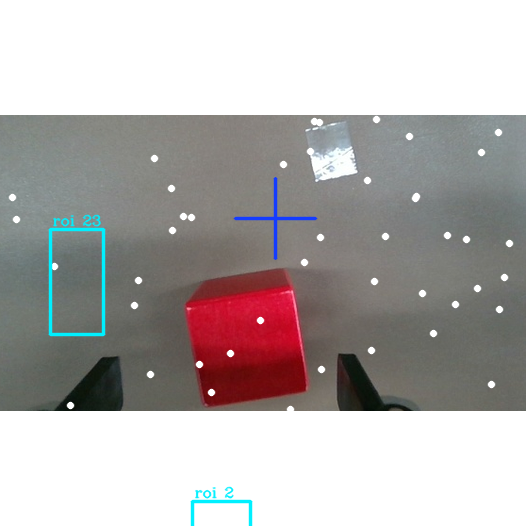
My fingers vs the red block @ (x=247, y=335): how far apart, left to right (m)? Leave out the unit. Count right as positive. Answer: 0.007
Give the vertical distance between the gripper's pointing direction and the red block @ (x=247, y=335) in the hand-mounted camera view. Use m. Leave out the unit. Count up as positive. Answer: 0.013
